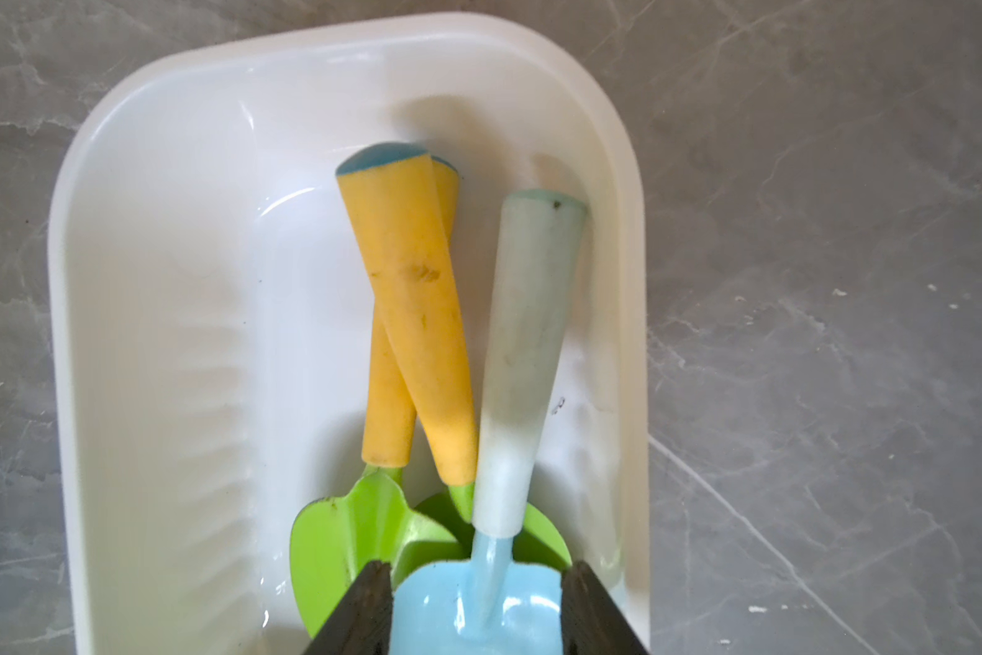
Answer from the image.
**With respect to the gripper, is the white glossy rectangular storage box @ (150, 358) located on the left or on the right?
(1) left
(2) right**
(1) left

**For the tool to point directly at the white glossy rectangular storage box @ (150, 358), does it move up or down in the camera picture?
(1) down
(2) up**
(2) up

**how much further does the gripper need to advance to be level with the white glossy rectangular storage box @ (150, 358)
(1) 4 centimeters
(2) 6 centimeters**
(2) 6 centimeters

